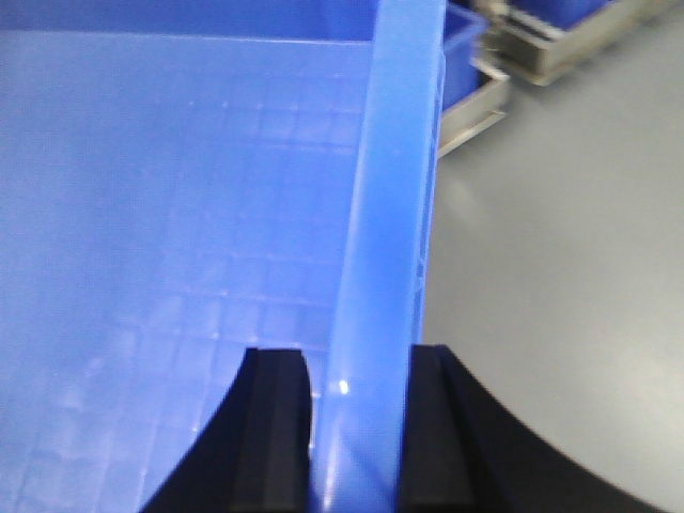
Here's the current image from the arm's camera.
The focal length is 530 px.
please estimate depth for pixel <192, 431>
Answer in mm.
Roughly 258 mm.
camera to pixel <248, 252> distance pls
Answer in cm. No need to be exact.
Roughly 28 cm.
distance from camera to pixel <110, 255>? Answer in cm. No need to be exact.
Roughly 29 cm.
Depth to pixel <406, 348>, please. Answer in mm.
Roughly 111 mm.
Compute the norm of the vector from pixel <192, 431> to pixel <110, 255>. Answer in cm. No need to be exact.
Roughly 10 cm.
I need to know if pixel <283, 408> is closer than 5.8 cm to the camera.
No.
